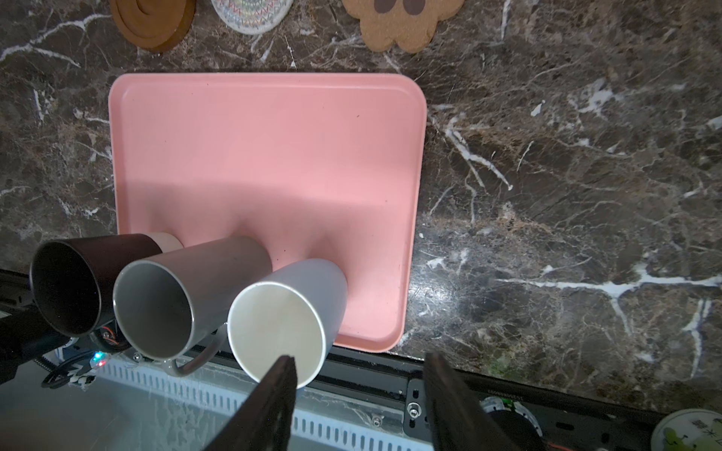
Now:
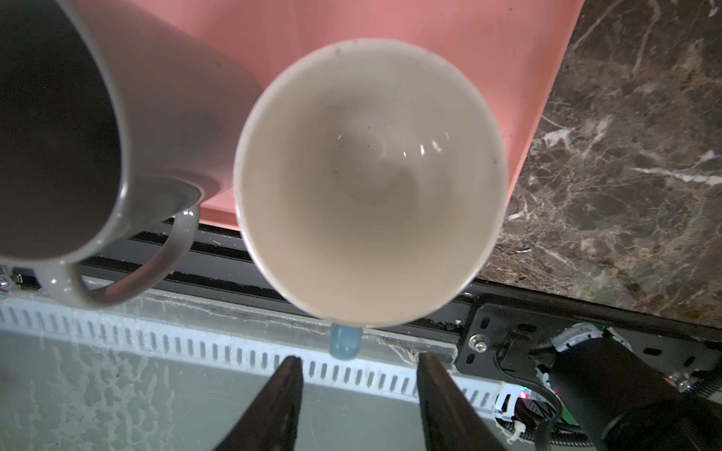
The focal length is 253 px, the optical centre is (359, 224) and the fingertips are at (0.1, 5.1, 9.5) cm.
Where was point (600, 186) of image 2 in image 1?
[476, 292]
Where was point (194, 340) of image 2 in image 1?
[231, 398]
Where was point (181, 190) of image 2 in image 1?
[221, 317]
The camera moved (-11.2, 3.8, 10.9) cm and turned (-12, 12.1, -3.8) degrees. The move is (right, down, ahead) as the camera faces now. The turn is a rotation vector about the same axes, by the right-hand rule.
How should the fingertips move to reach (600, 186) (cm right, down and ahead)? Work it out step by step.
Match in image 1: (476, 292)
Lens distortion: small
Corrected for the turn = (476, 292) rotated by (12, -12.1, 3.8) degrees = (411, 240)
Shift in x = 411 - 600 = -189 px
Pixels from centre = 411 - 359 = 52 px
Depth = (focal length * move right - pixels from centre * move ahead) / shift = (253 * (-11.2) - 52 * 10.9) / (-189) = (-2833.6 - 566.8) / (-189) = -3400.4 / (-189) = 18.0 cm
Right of the camera: about 17.1 cm
Down from the camera: about -2.5 cm
From the fingertips = (right, down, depth) - fingertips = (17.1, -2.5, 18.0) - (0.1, 5.1, 9.5) = (17.0, -7.6, 8.5) cm
Would closing now pinch that exact spot? no
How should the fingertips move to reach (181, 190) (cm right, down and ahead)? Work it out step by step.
Match in image 1: (221, 317)
Lens distortion: small, but non-square pixels can throw off triangulation
Estimated depth: about 9.3 cm
Right of the camera = (x - centre x) * depth / focal length = (181 - 359) * 9.3 / 253 = -6.5 cm
Down from the camera = (y - centre y) * depth / focal length = (190 - 224) * 9.3 / 253 = -1.2 cm
From the fingertips = (right, down, depth) - fingertips = (-6.5, -1.2, 9.3) - (0.1, 5.1, 9.5) = (-6.6, -6.3, -0.2) cm
Would closing now pinch that exact spot? no
